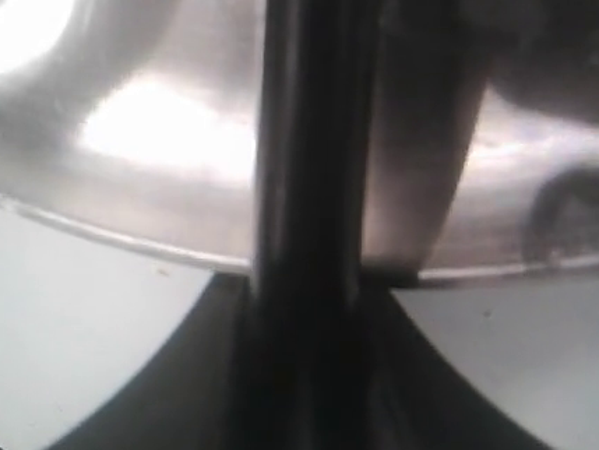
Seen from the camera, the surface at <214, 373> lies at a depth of 7.8 centimetres.
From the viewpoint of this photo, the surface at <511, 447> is 6.6 centimetres away.
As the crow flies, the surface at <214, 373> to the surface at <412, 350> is 2.4 centimetres.
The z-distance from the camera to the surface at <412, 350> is 8.5 centimetres.
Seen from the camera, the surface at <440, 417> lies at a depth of 7.2 centimetres.
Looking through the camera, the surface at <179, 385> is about 7.6 centimetres away.
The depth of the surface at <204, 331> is 8.7 centimetres.
